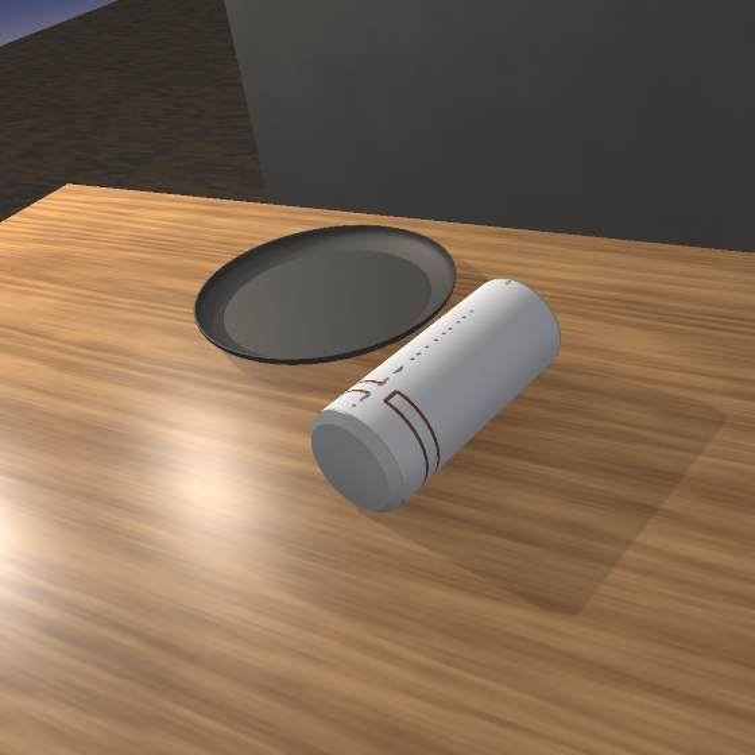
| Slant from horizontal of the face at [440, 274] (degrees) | 25 |
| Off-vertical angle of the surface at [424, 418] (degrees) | 38 |
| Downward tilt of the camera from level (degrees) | 35 |
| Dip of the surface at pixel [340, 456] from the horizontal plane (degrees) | 90 |
